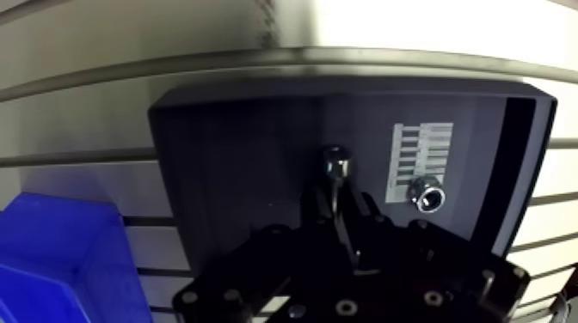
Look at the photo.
From where this photo was taken, how far away is the tray located at [233, 155]?
17.4 cm
From where this photo was taken, how far away is the bolt located at [337, 161]?
16.1 cm
Find the distance between the surface at [480, 110] and the camera.
15.7 cm
Which of the two, the surface at [168, 288] or the surface at [184, 95], is further from the camera?
the surface at [168, 288]
Tell me if the surface at [183, 35] is beyond 30 cm from the camera. Yes or no?
no
Find the distance between the surface at [146, 186] and the camera.
19.3 cm
what is distance of the surface at [191, 89] to the camera
15.1 cm
Camera distance of the surface at [42, 238]?
15.9 cm
